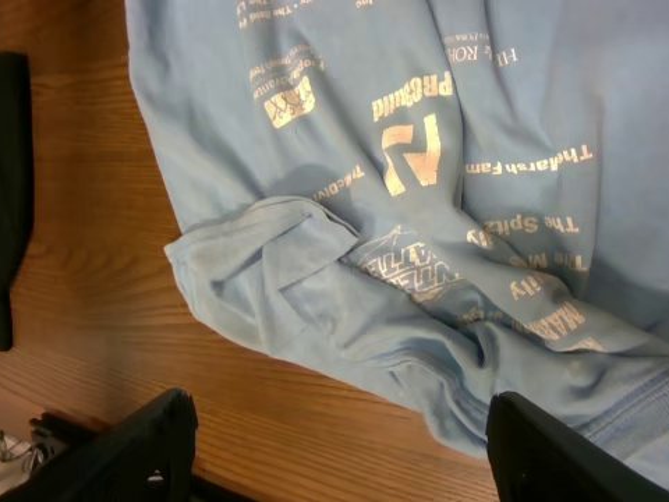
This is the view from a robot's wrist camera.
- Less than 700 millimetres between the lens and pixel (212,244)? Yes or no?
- yes
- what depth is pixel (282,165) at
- About 304 millimetres from the camera.
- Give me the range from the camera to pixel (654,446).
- It's about 197 millimetres away.
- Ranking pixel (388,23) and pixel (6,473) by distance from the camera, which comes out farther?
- Pixel (6,473) is further.
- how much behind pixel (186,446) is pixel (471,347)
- Depth difference is 148 millimetres.
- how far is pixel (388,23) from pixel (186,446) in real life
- Estimated: 240 millimetres.
